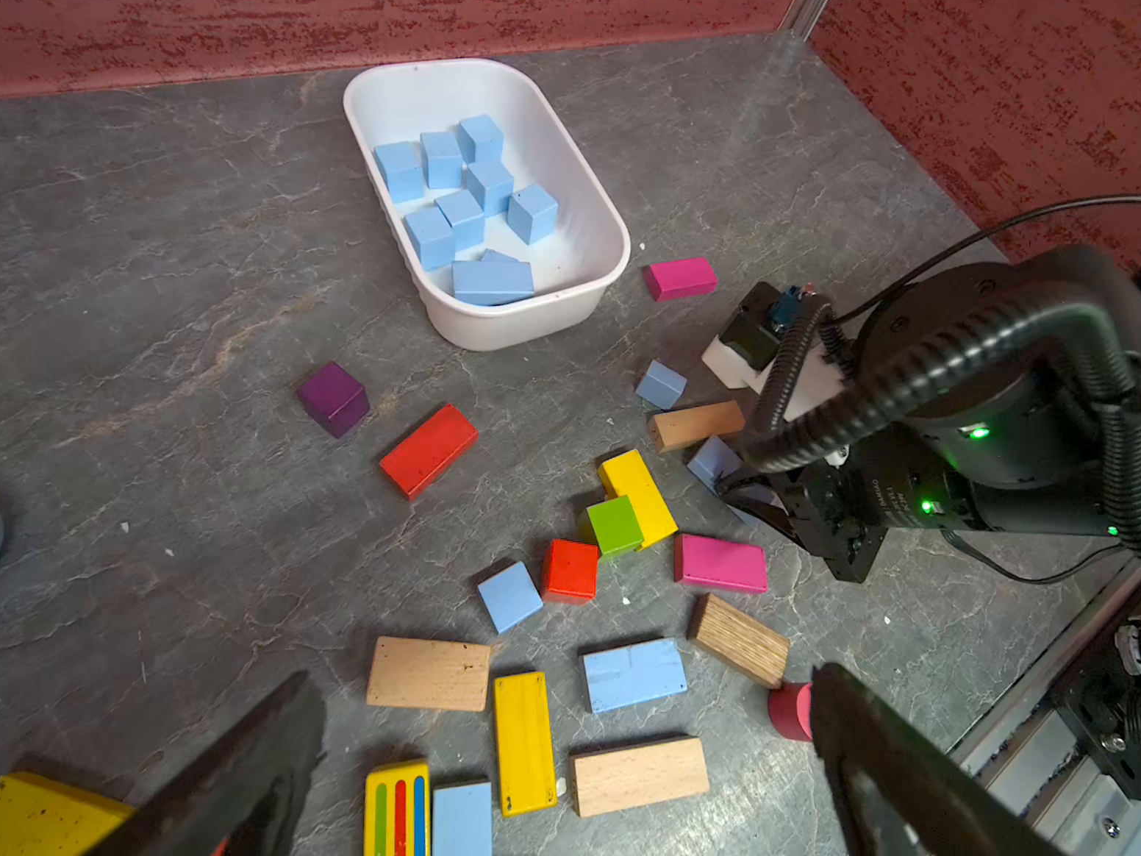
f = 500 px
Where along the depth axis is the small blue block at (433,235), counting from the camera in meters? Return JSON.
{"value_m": 0.380}
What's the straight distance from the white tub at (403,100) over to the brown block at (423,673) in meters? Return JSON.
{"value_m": 0.414}
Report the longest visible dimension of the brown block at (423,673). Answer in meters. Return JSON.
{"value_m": 0.059}
